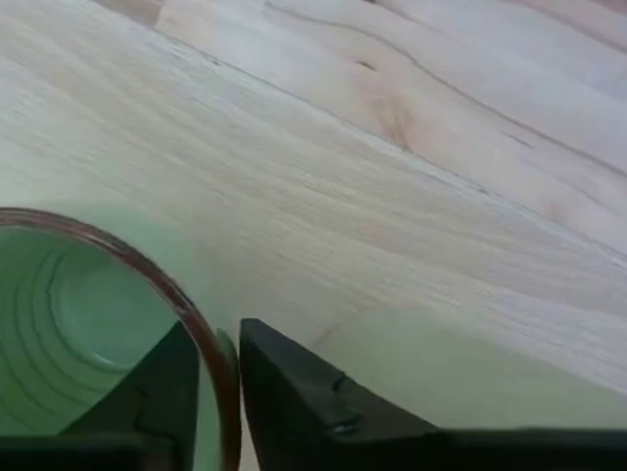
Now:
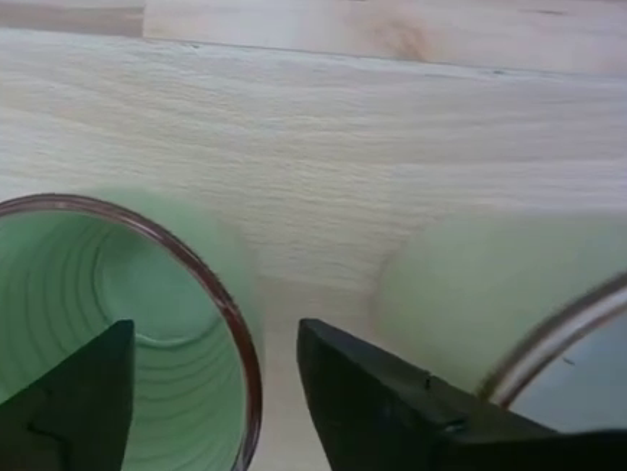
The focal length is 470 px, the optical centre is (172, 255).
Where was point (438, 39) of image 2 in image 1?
[427, 132]
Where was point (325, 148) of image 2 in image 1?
[308, 207]
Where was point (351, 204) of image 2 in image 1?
[315, 268]
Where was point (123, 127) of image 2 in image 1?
[116, 118]
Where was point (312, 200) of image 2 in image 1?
[280, 252]
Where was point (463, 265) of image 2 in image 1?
[396, 356]
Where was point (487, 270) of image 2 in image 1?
[415, 368]
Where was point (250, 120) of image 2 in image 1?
[245, 155]
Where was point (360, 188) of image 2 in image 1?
[328, 256]
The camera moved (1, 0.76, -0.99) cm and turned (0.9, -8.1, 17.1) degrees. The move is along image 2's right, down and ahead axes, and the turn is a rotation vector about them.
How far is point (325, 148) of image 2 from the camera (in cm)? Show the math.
Match in image 1: (308, 207)
Lens distortion: small
Corrected for the turn = (308, 207) rotated by (-0.9, 8.1, -17.1) degrees = (362, 162)
Shift in x = 362 - 325 = 37 px
Pixels from centre = 362 - 172 = 190 px
Depth = (focal length × move right - pixels from centre × move ahead) / shift = (470 × 1 - 190 × (-0.99)) / 37 = (470 - (-188.1)) / 37 = 658.1 / 37 = 17.8 cm
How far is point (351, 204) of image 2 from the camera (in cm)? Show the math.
Match in image 1: (315, 268)
Lens distortion: small
Corrected for the turn = (315, 268) rotated by (-0.9, 8.1, -17.1) degrees = (389, 221)
Shift in x = 389 - 351 = 38 px
Pixels from centre = 389 - 172 = 217 px
Depth = (focal length × move right - pixels from centre × move ahead) / shift = (470 × 1 - 217 × (-0.99)) / 38 = (470 - (-214.83)) / 38 = 684.83 / 38 = 18.0 cm
